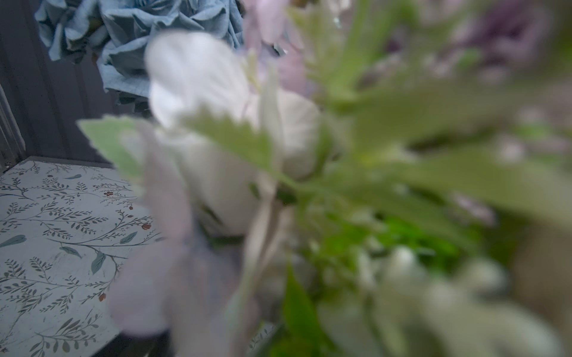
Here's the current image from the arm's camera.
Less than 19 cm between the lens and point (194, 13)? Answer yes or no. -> Yes
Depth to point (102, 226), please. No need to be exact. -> Looks like 37 cm.
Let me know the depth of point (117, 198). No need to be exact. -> Point (117, 198) sits about 43 cm away.
